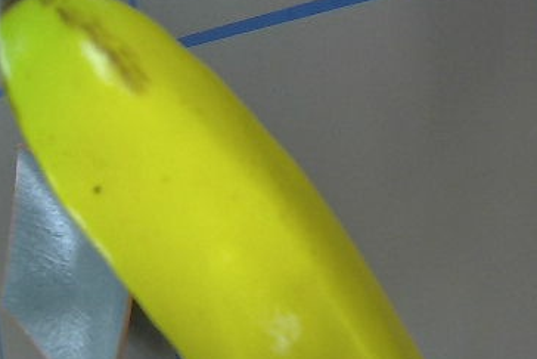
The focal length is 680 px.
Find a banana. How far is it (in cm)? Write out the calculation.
Location: (198, 209)
Endpoints: (157, 327), (329, 208)
Size in the image = sqrt((329 - 157)**2 + (327 - 208)**2) = 209 px
Physical size ~ 3.7 cm
Distance from the camera = focal length * physical size / size in the image = 680 * 3.7 / 209 = 12.0 cm
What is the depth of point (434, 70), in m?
0.441
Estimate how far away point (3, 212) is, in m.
0.863
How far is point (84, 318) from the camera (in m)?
0.659
